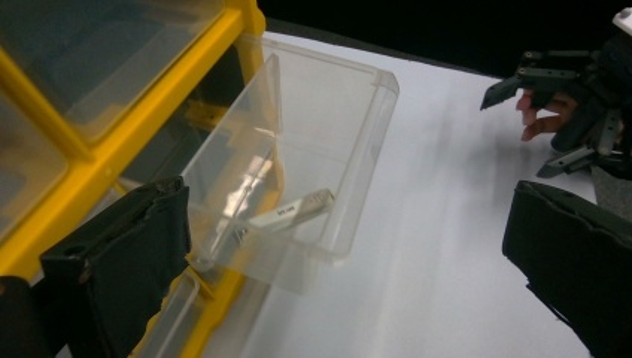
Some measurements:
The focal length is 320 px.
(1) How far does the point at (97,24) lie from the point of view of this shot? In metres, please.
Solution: About 0.120 metres.
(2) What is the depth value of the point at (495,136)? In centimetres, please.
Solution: 42.8 centimetres from the camera.
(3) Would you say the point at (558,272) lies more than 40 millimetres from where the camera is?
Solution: yes
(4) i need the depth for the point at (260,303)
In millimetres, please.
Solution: Close to 300 millimetres.
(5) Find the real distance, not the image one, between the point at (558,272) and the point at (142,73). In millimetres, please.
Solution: About 163 millimetres apart.
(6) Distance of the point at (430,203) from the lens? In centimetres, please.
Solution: About 36.7 centimetres.
